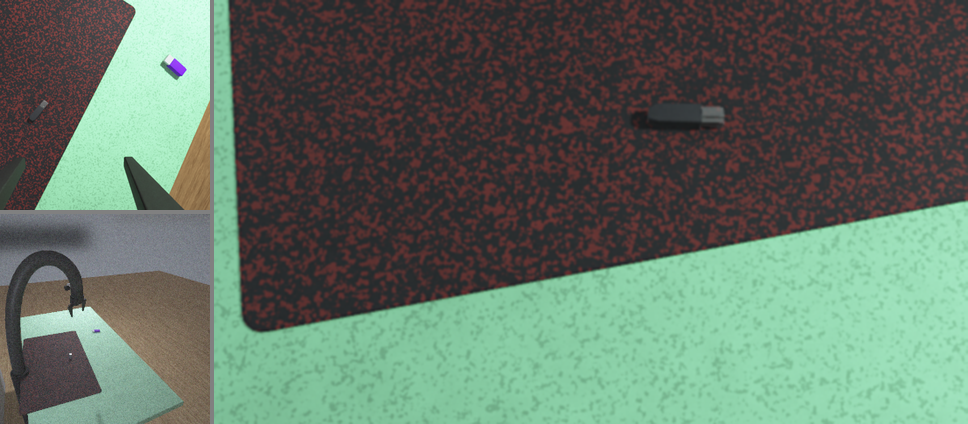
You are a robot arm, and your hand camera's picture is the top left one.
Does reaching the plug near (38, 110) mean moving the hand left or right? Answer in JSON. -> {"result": "left"}
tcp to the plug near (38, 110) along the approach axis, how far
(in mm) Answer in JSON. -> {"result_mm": 243}
